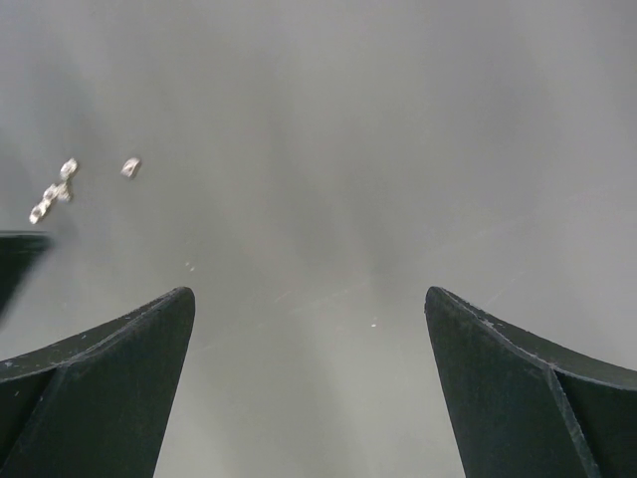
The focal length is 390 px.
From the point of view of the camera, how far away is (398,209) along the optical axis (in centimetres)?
25.4

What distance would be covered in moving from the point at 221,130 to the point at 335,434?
8.97 inches

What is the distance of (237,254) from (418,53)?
17.7 centimetres

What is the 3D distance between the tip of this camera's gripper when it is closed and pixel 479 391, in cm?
6.9

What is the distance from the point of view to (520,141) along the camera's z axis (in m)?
0.237

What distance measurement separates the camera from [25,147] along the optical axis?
29.2cm

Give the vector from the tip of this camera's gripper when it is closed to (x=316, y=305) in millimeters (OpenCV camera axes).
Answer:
(2, 23, 120)

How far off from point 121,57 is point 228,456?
0.988 ft

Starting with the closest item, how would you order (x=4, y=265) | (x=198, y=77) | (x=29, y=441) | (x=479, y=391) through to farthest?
(x=29, y=441) < (x=479, y=391) < (x=4, y=265) < (x=198, y=77)

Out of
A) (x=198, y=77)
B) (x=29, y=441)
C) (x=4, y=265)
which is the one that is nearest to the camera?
(x=29, y=441)

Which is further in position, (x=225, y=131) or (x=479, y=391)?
(x=225, y=131)

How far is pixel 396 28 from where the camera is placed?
24.2cm

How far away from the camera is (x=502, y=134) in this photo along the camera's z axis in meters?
0.239

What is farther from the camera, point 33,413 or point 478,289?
point 478,289

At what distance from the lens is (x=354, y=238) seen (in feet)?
0.853

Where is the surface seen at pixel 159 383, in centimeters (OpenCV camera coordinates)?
(-4.8, 4.3, 11.8)

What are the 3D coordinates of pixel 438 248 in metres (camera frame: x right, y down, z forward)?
(0.078, 0.004, 0.252)

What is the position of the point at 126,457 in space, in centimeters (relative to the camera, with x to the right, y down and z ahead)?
(-4.9, 5.5, 9.9)

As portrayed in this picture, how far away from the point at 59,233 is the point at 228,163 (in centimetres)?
14.6

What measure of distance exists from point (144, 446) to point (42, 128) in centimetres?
27.8

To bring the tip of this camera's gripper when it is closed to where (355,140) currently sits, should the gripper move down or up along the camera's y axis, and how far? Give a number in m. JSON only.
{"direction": "up", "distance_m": 0.086}

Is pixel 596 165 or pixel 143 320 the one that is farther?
pixel 596 165

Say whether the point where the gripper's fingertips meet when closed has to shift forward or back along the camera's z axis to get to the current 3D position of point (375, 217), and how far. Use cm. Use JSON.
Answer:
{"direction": "forward", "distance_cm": 10.7}

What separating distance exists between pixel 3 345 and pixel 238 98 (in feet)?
0.902

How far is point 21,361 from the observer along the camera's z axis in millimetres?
79

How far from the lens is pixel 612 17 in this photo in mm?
223

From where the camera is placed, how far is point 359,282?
263 millimetres
